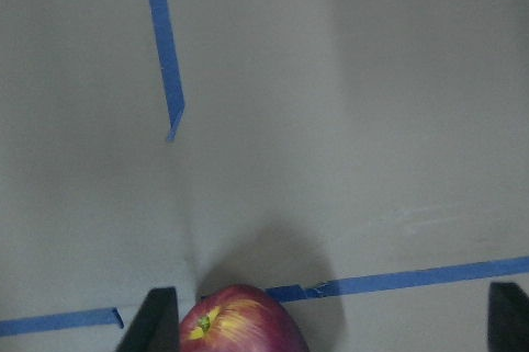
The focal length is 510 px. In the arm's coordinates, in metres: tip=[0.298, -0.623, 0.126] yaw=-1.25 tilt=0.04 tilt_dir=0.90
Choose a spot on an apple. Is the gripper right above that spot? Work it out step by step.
Apple: at (237, 332)
Going straight down, the gripper lands at: (321, 202)
Error right in the image ≈ -0.044 m
Error up in the image ≈ -0.058 m
Image right, in the arm's axes = (cos(yaw), sin(yaw)) = (cos(-1.25), sin(-1.25)) = (0.315, -0.949)
Image up, in the arm's axes = (-sin(yaw), cos(yaw)) = (0.949, 0.315)
Move = error right × image right + error up × image up = -0.044 × (0.315, -0.949) + (-0.058) × (0.949, 0.315) = (-0.069, 0.023) m
Goal = tip + move = (0.298, -0.623) + (-0.069, 0.023) = (0.229, -0.600) m
Distance to move = √((-0.069)² + 0.023²) = 0.073 m
Lined up (within 0.02 m)? 0.073 ≥ 0.02, so no
